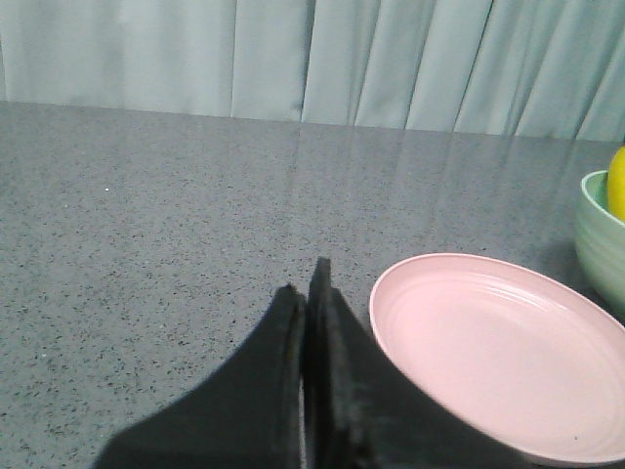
Comparing the spot at pixel (133, 269) with the spot at pixel (21, 308), the object at greater depth is the spot at pixel (133, 269).
The vector from the spot at pixel (505, 28) to the spot at pixel (133, 269) has a length of 71.1 cm.
The camera sees the spot at pixel (505, 28) at a depth of 79.9 cm.
Between the spot at pixel (325, 183) and the spot at pixel (133, 363), the greater distance from the camera belongs to the spot at pixel (325, 183).
The scene depth at the spot at pixel (180, 294) is 36.7 cm.
The distance from the camera to the spot at pixel (110, 370) is 29.5 cm.
The segment joining the spot at pixel (133, 363) and the spot at pixel (21, 308) has a length of 9.8 cm.
